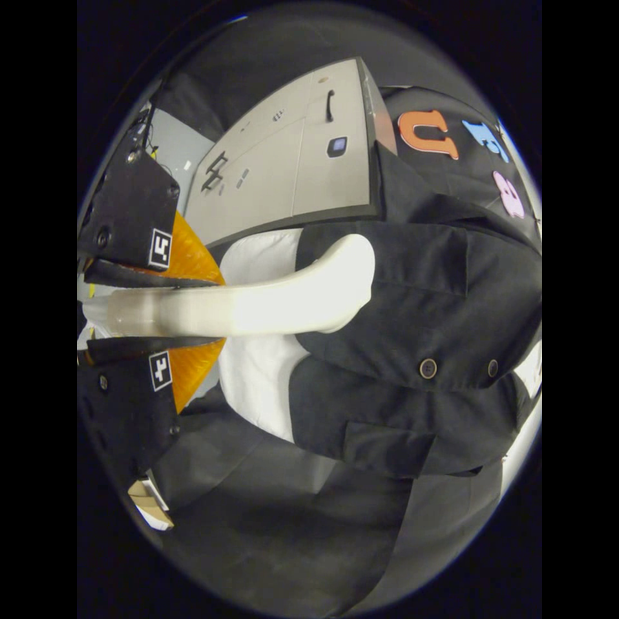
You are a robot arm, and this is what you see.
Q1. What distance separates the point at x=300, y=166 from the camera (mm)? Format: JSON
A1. {"value_mm": 308}

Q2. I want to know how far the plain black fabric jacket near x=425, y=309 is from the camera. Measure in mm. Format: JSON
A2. {"value_mm": 198}

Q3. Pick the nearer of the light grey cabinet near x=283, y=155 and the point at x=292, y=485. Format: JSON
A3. {"value": "light grey cabinet near x=283, y=155"}

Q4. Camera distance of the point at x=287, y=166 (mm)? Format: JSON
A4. {"value_mm": 326}

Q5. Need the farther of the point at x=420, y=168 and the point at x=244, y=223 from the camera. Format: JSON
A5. {"value": "point at x=420, y=168"}

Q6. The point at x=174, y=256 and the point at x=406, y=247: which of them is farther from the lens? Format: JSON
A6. {"value": "point at x=406, y=247"}

